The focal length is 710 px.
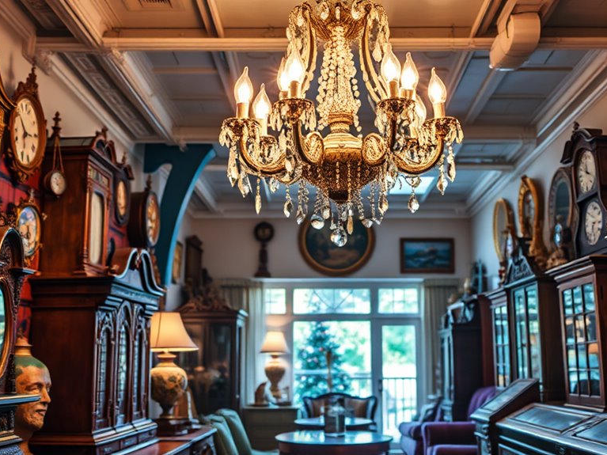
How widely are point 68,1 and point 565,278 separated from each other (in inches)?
164

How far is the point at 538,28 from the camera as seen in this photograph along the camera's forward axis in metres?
4.65

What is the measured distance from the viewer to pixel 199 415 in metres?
7.58

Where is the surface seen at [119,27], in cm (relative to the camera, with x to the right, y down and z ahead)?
(-135, -147, 524)

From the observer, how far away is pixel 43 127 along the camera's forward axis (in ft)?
15.7

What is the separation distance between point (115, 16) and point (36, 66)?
2.14 ft

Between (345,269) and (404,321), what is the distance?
1.31 metres

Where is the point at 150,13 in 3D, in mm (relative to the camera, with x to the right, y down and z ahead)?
(-1087, -1523, 5085)

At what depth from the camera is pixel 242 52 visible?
563 centimetres

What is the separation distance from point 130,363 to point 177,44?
240cm

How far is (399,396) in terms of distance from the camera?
10.9 m

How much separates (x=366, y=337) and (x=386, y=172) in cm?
776

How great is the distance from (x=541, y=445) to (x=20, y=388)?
3.52 metres

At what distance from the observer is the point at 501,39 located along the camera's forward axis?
4.86m

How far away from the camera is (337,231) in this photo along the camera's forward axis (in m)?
3.71

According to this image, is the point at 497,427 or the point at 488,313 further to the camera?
the point at 488,313

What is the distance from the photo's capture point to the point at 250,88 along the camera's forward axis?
3642 millimetres

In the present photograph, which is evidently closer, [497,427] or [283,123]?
[283,123]

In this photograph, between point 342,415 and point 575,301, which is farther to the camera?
point 342,415

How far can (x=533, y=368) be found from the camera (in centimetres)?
633

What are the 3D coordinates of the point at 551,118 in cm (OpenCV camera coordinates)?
(240, -106, 676)

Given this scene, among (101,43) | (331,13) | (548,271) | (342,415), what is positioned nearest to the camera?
(331,13)

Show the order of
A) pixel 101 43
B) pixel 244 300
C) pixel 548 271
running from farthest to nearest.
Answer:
pixel 244 300 > pixel 548 271 > pixel 101 43
